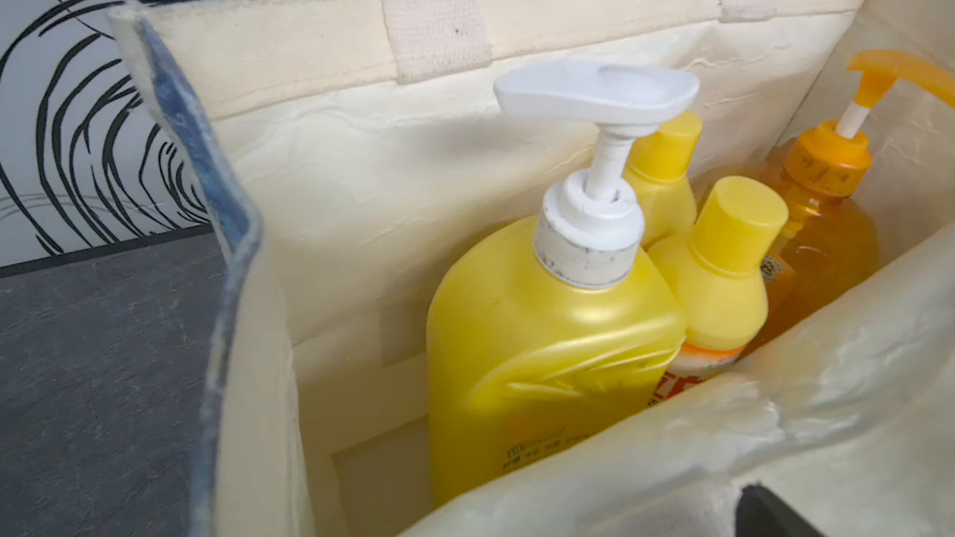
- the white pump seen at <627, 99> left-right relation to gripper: right
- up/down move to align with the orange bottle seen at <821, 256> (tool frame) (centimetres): 4.0 down
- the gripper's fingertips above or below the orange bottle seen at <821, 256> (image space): below
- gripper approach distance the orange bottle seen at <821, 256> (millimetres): 159
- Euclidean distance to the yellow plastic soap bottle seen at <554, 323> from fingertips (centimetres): 7.4
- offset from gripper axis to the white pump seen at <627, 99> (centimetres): 3.2 to the right and 5.9 up
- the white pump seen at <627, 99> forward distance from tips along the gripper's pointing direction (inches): 2.5
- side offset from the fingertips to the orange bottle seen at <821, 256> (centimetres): 16.6 to the right
